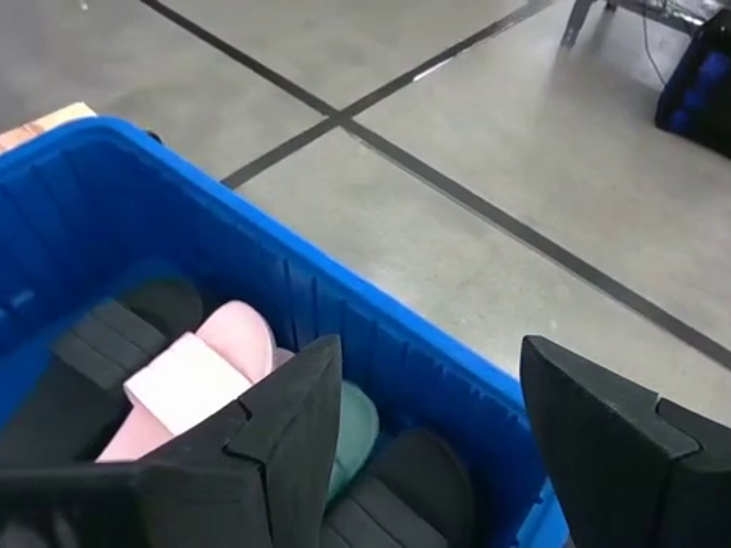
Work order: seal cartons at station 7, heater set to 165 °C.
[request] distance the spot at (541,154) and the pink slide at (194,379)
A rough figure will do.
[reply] approx. 2.0 m
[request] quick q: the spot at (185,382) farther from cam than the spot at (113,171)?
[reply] no
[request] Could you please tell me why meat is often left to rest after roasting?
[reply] Resting helps the meat keep its juices when it is carved.
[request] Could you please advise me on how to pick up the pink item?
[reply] Grip it gently by its wide strap and lift it straight up.
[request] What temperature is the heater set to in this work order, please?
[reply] 165 °C
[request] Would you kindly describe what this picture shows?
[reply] A dark gripper is held over a blue plastic bin containing black, pink and green slide sandals, with a grey floor marked by dark lines beyond it.
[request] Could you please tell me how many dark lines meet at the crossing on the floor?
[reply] Two dark lines cross there.
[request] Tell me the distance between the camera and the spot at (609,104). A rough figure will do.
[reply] approx. 2.4 m
